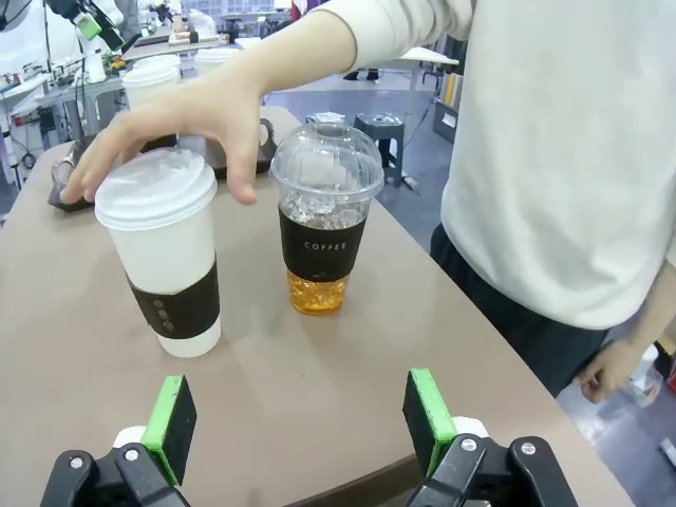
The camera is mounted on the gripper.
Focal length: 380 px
**Question:** Camera-to-spot at (297, 205) range? A rough figure will do. Answer in a sentence.
**Answer:** In this image, the depth of the spot at (297, 205) is roughly 29cm.

**Question:** Find the depth of the spot at (492, 364). A rough figure will do. Tell me briefly.
**Answer:** The depth at the spot at (492, 364) is 34cm.

**Question:** how far the spot at (202, 83) from the spot at (439, 114)
A rough figure will do. Answer in a sentence.
**Answer:** A string stretched from the spot at (202, 83) to the spot at (439, 114) would measure 343cm.

**Question:** Depth of the spot at (439, 114) from the viewer? A rough figure will do. Answer in a sentence.
**Answer:** The spot at (439, 114) has a depth from the camera of 328cm.

**Question:** How far is the spot at (451, 128) located from the spot at (632, 404)? A rough figure will do. Answer in a sentence.
**Answer:** Going straight from the spot at (451, 128) to the spot at (632, 404) covers 263cm.

**Question:** Looking at this photo, is the spot at (632, 404) or the spot at (451, 128) farther from where the picture was taken? Answer in a sentence.
**Answer:** In terms of distance to the camera, between the spot at (632, 404) and the spot at (451, 128) the larger belongs to the spot at (451, 128).

**Question:** what is distance of the spot at (206, 312) to the camera
A rough figure will do. Answer in a sentence.
**Answer:** The estimated depth of the spot at (206, 312) from the camera is 30cm.

